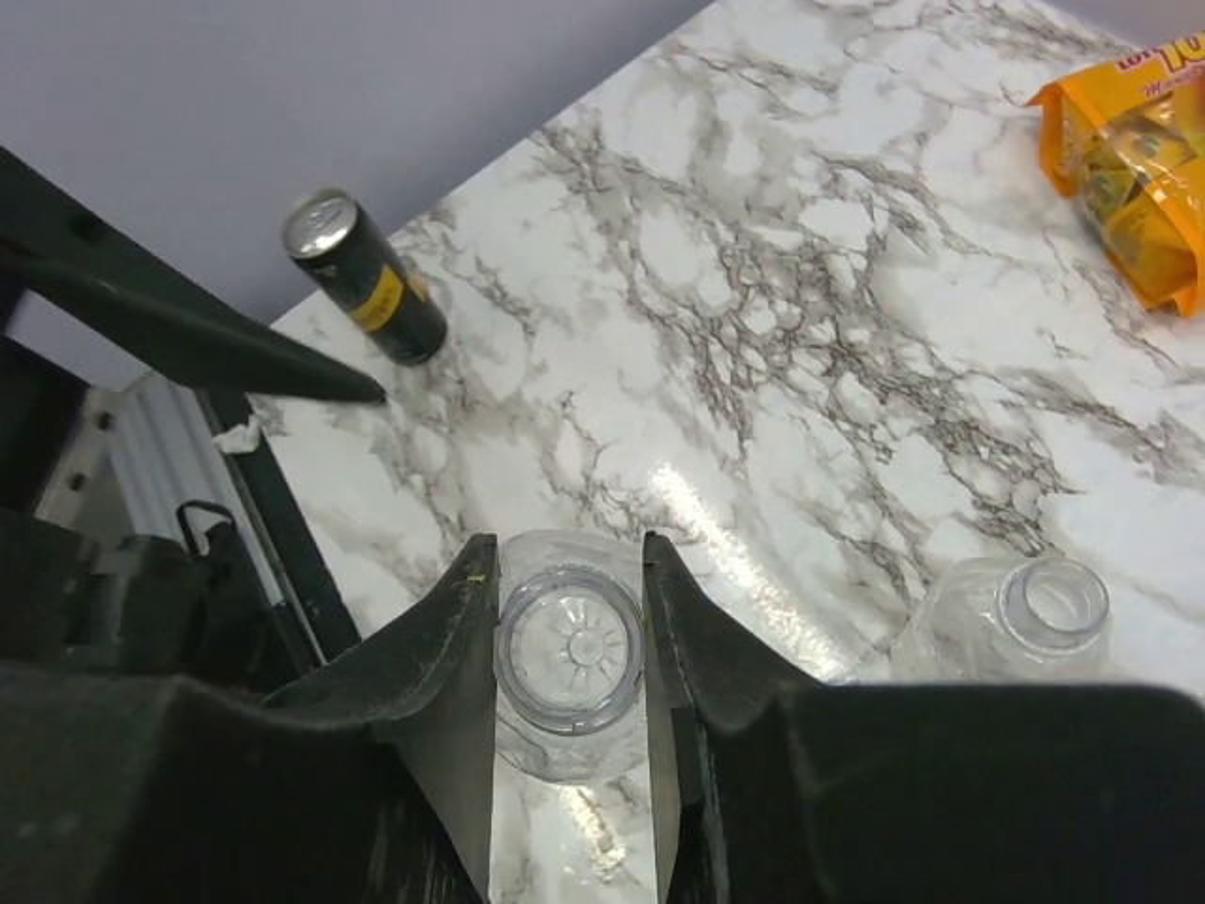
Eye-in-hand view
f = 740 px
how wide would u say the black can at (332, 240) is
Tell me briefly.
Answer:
roughly 5 cm
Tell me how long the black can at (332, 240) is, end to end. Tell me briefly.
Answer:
Looks like 15 cm.
